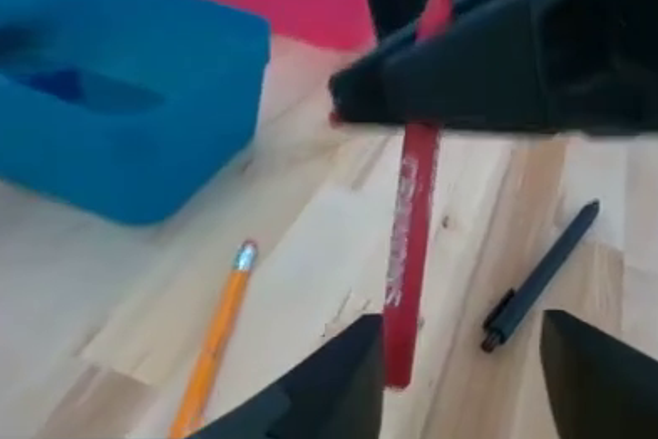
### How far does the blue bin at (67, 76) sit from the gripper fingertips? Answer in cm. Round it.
31

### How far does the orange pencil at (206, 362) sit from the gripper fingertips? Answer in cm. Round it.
14

